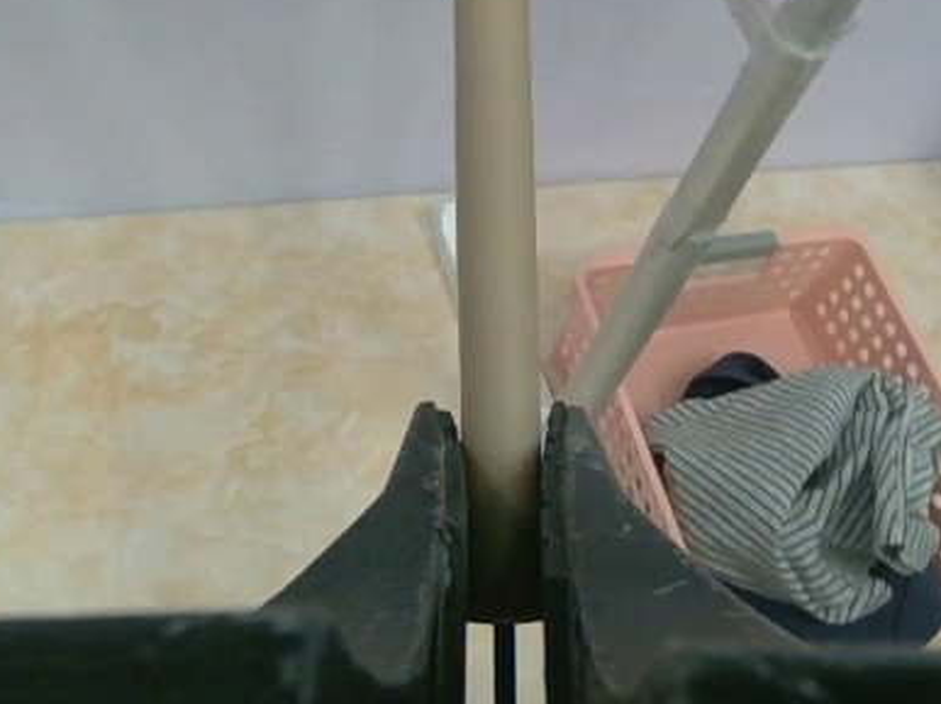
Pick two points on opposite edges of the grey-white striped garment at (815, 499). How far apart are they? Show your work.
True size ≈ 13.1 cm
Opposite edges: (785, 378), (846, 619)
Size in pixels = √((846 - 785)² + (619 - 378)²) = 249 px
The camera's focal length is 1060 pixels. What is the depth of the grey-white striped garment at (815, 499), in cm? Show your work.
Distance from the camera = focal length · true size / size in pixels = 1060 · 13.1 / 249 = 55.8 cm
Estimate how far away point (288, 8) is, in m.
0.570
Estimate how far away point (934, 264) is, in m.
0.809
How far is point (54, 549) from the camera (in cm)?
54.3
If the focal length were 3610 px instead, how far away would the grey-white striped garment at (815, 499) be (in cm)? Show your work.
Distance from the camera = focal length · true size / size in pixels = 3610 · 13.1 / 249 = 189.9 cm
